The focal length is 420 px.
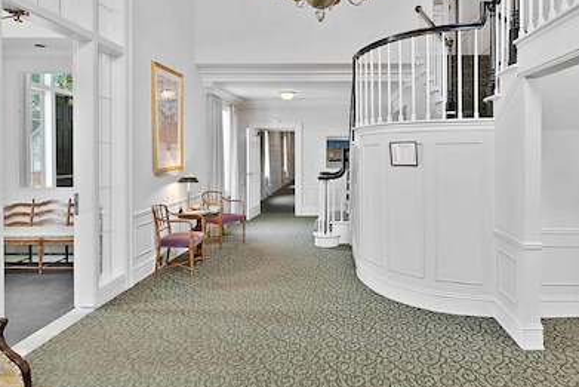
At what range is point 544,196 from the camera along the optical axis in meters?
3.68

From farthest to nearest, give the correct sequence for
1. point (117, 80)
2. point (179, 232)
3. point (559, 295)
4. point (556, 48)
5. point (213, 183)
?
point (213, 183) → point (179, 232) → point (117, 80) → point (559, 295) → point (556, 48)

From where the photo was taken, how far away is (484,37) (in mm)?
6139

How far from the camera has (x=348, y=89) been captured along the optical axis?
822cm

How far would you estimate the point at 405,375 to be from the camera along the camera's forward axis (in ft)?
9.52

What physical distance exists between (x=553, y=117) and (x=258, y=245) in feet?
15.7

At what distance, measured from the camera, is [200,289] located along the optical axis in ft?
15.9

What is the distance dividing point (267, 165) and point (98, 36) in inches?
366

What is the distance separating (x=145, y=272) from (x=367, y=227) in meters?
2.68

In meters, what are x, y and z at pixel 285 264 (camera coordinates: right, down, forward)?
(-0.02, 0.93, 5.81)

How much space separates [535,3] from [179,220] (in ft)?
15.7

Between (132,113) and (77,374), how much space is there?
2.71 meters

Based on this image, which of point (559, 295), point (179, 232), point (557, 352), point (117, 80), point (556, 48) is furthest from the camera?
point (179, 232)

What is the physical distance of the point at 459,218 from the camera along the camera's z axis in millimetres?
3845

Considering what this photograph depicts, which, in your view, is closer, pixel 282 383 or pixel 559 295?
pixel 282 383

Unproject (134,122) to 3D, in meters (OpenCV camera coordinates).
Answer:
(-1.71, -0.82, 4.92)

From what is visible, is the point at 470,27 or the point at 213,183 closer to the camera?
the point at 470,27

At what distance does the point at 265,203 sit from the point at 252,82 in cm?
557

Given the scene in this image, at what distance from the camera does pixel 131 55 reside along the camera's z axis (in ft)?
15.6

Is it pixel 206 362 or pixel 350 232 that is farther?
pixel 350 232

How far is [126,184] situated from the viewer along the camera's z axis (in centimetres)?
480

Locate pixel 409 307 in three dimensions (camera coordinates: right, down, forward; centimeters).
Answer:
(120, 111, 412)

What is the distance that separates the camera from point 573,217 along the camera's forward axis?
12.0ft
